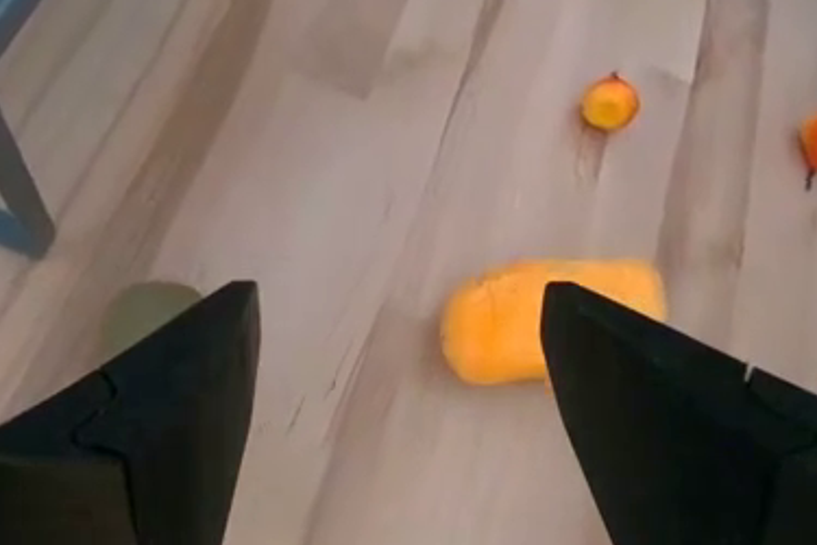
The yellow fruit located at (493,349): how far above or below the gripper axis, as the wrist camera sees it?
0.114 m down
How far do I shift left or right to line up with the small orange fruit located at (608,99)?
0.139 m right
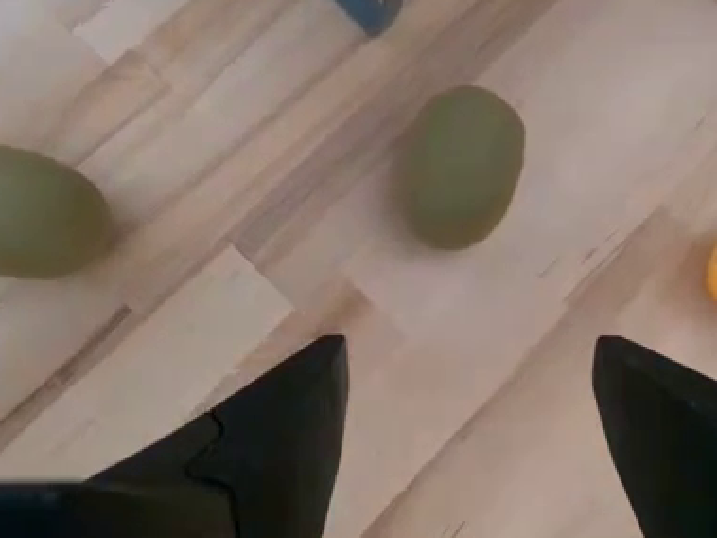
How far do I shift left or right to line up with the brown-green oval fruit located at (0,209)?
0.164 m left
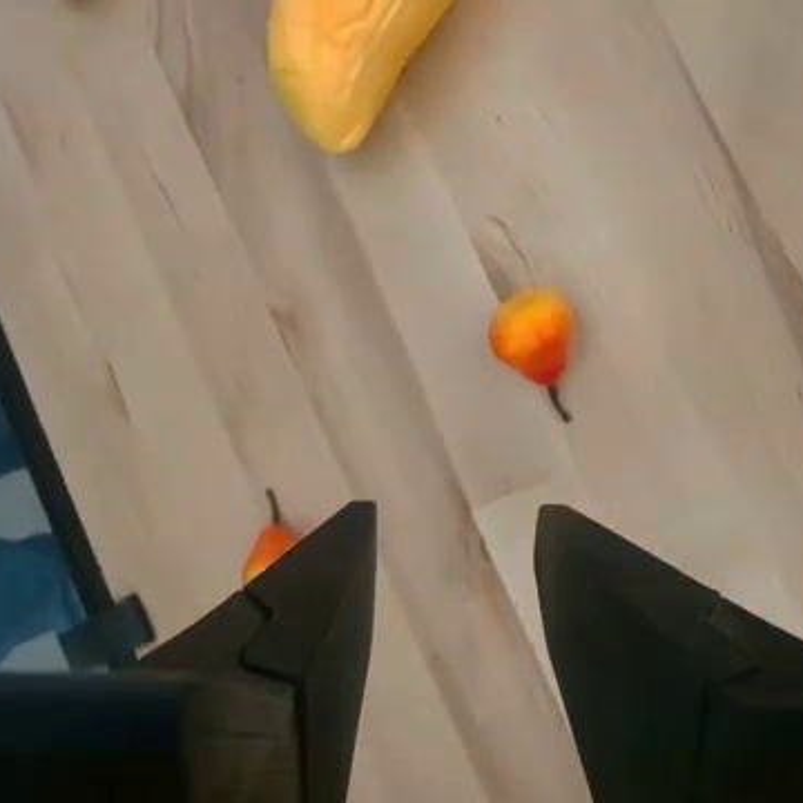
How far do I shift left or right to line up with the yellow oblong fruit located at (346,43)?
0.030 m left
